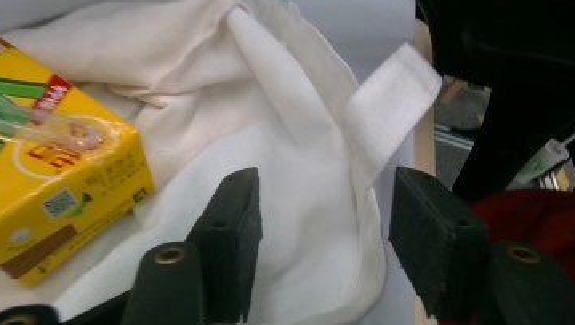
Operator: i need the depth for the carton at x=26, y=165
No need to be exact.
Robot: roughly 123 mm
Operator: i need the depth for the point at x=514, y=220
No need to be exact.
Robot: roughly 280 mm
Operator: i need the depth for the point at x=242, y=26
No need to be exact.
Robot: roughly 193 mm
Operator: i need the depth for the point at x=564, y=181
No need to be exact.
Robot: roughly 1114 mm
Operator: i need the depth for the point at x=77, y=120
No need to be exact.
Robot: roughly 140 mm
